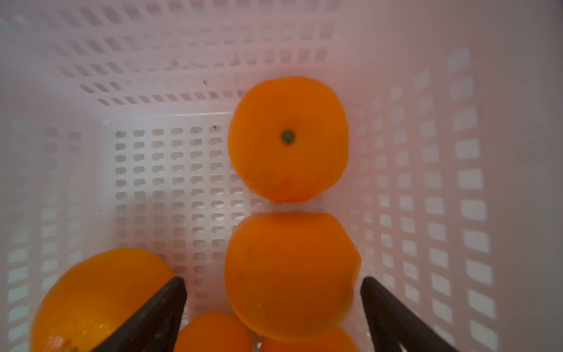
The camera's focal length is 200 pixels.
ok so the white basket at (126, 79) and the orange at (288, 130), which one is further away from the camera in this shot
white basket
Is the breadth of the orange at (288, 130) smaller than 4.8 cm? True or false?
False.
